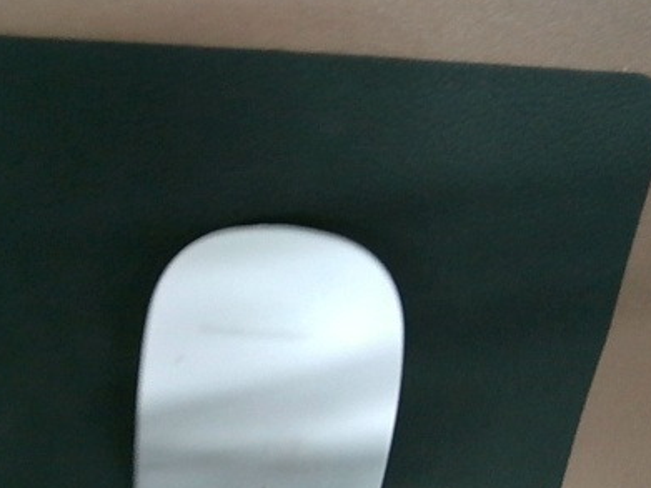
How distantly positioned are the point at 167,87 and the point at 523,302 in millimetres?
101

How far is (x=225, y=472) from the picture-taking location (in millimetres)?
148

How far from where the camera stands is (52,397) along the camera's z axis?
158mm

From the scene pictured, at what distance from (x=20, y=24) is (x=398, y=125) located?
81mm

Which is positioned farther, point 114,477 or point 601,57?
point 114,477

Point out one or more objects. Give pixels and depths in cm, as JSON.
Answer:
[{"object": "mouse", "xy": [268, 417], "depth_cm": 14.4}]

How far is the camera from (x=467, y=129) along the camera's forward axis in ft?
0.484

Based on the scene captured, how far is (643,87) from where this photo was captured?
15.0 centimetres

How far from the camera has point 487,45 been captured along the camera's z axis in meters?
0.141

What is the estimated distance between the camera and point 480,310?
0.166m

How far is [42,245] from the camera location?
0.468 ft

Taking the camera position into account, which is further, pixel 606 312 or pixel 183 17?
pixel 606 312

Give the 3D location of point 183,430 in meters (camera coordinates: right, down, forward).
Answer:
(-0.032, 0.042, 0.143)

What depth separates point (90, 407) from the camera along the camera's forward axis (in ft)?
0.527

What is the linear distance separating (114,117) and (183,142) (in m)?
0.016

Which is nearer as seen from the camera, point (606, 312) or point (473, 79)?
point (473, 79)

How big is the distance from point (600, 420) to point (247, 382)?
106mm

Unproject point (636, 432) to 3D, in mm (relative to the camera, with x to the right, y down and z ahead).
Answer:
(88, 54, 188)
